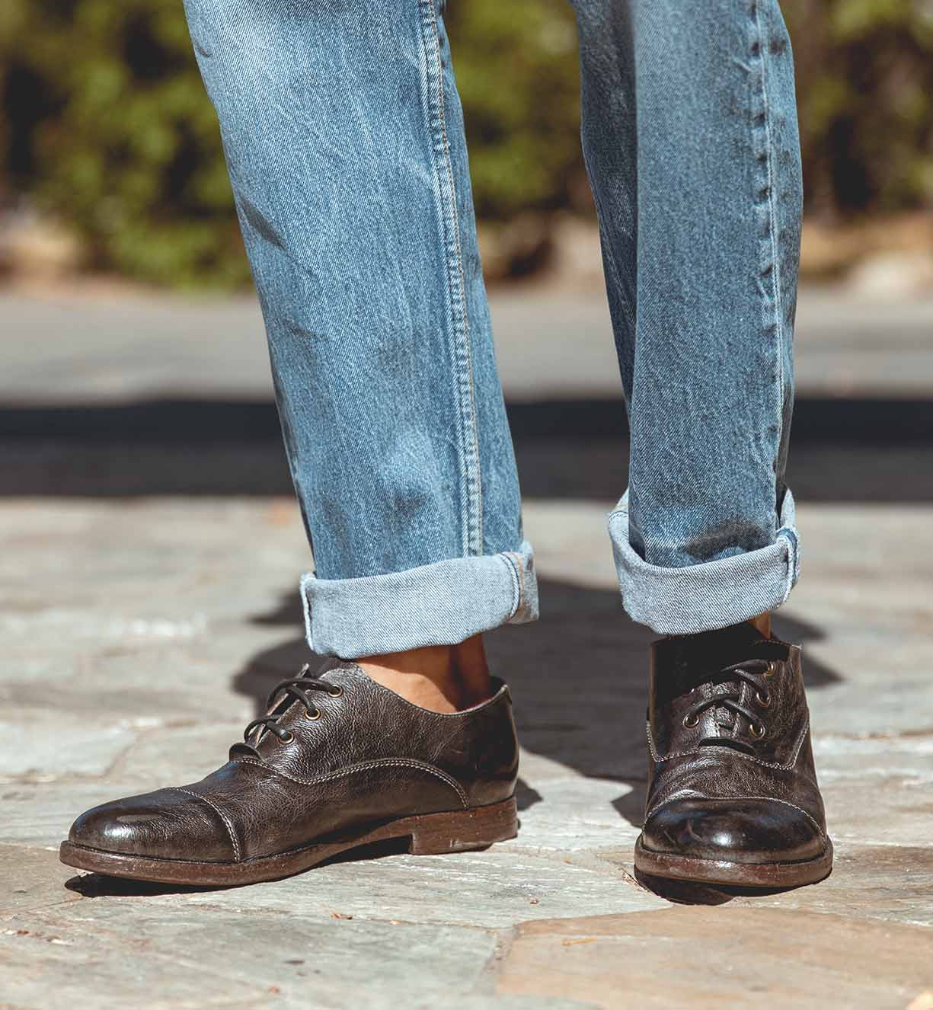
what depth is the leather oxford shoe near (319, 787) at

1.58 metres

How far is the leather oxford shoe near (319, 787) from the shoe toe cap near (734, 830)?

0.26 metres

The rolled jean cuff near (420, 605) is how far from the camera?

1.61 metres

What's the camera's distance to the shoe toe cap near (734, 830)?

1.51 metres

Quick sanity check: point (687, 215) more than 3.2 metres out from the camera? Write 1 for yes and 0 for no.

0

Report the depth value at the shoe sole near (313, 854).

1.58 metres

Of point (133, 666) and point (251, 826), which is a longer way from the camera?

Point (133, 666)

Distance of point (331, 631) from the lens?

1.63 metres

